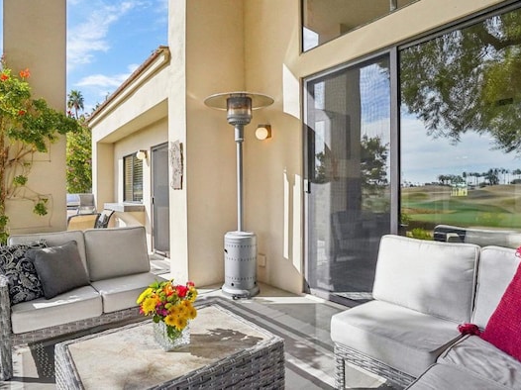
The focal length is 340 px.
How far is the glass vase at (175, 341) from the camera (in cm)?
198.7
